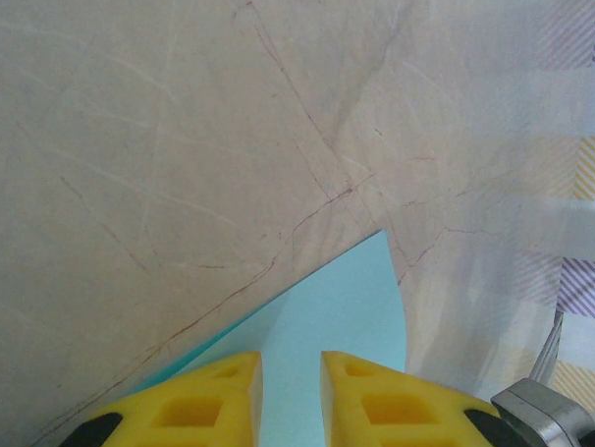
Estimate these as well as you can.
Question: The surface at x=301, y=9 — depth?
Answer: 93 millimetres

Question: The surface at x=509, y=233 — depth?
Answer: 276 millimetres

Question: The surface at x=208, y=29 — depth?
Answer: 74 millimetres

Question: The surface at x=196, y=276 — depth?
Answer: 80 millimetres

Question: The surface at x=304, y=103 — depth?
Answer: 98 millimetres

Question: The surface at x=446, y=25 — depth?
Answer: 152 millimetres

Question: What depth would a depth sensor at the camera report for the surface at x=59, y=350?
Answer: 62 millimetres

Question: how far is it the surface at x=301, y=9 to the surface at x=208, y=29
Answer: 29 millimetres

